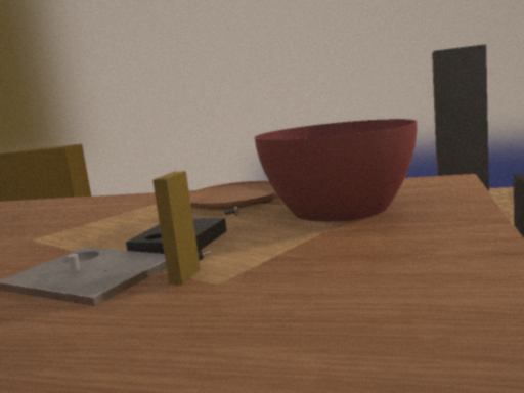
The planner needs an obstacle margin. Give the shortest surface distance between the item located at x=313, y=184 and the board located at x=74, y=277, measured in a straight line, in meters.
approximately 0.181 m

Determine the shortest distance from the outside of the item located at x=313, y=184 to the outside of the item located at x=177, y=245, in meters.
approximately 0.163 m

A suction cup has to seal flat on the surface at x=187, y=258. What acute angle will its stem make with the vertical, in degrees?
approximately 90°

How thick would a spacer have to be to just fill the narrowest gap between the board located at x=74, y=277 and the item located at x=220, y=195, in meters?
approximately 0.216 m

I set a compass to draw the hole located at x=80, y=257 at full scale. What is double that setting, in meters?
approximately 0.045 m

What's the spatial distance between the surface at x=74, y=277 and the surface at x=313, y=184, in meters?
approximately 0.308 m

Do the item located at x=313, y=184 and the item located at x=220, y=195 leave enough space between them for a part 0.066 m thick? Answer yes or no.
no

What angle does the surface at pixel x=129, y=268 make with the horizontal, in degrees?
approximately 0°

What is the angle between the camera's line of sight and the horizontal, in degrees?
approximately 12°

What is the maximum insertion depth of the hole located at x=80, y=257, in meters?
approximately 0.006 m

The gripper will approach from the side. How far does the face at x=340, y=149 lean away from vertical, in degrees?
approximately 7°

